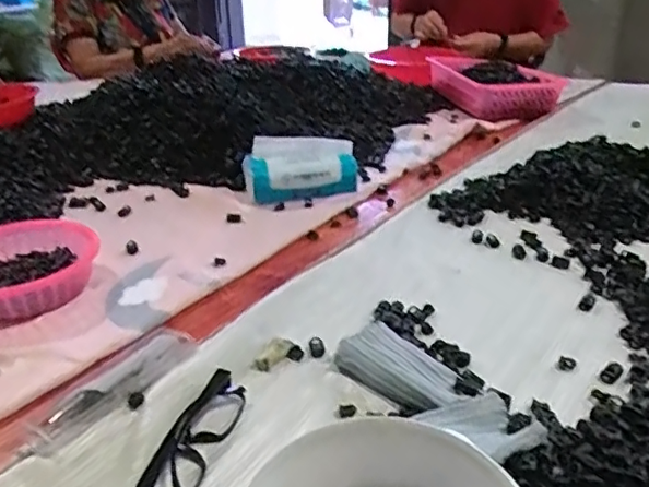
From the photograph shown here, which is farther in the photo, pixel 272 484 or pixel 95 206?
pixel 95 206

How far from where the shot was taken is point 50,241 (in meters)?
0.787

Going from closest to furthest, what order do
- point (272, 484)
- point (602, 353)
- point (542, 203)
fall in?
point (272, 484)
point (602, 353)
point (542, 203)

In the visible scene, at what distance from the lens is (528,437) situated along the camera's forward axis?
437 mm

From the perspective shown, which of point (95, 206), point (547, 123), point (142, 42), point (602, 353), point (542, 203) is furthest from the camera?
point (142, 42)

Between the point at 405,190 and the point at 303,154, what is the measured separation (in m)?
0.165

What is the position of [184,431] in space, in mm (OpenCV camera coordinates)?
(-108, 144, 475)

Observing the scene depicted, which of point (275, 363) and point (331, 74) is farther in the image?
point (331, 74)

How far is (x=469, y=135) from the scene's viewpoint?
3.853 ft

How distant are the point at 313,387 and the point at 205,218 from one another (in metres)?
0.389

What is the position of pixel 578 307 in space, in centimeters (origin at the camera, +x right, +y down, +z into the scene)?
(25.7, 6.5, 62.7)

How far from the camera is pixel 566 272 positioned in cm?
69.0

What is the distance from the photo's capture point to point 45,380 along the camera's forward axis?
1.841 ft

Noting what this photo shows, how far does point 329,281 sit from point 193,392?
22.7 cm

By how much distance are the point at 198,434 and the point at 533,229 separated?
0.503 meters

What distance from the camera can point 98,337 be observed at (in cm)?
62.4

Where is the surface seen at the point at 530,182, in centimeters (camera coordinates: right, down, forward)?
(28.4, -8.4, 85.6)

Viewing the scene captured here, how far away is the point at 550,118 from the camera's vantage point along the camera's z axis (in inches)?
48.85

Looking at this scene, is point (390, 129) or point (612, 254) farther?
point (390, 129)

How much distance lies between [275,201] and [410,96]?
0.586 metres

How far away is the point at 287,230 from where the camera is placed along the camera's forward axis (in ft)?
2.857

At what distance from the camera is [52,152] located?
114.0 centimetres

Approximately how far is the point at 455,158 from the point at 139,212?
0.531 m
